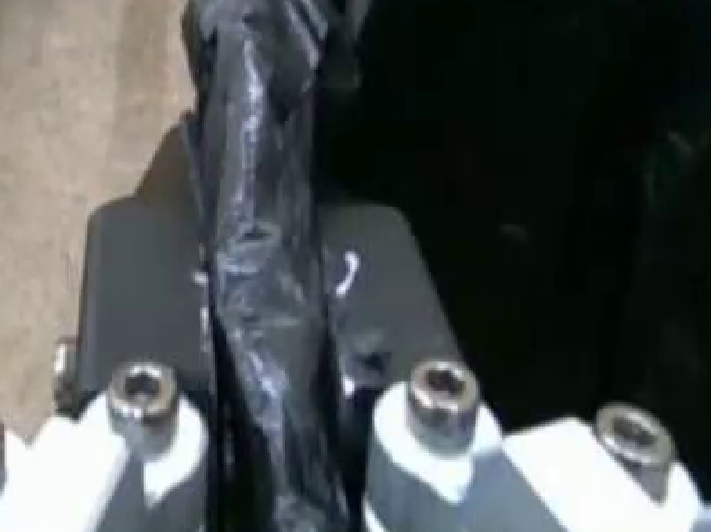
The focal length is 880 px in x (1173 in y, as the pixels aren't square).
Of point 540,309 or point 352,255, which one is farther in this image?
point 540,309

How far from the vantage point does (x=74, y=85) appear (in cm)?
78.3

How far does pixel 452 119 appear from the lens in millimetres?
201

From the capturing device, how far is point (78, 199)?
702 millimetres

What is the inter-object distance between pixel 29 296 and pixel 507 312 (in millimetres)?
497

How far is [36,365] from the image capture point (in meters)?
0.612

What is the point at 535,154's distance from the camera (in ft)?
0.718

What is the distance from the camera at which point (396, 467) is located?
9.2 cm

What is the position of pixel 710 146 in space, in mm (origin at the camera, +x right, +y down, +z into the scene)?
(79, -21, 224)

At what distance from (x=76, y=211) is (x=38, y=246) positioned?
3.9 centimetres

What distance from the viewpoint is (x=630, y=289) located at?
0.794 feet

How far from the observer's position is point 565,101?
214 mm

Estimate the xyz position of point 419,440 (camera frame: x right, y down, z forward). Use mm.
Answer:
(6, 13, 94)

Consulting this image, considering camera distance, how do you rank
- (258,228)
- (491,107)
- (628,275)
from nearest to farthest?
(258,228)
(491,107)
(628,275)

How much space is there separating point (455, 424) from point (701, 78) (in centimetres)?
14.7

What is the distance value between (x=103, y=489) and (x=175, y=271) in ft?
0.109

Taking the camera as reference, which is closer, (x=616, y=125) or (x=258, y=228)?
(x=258, y=228)
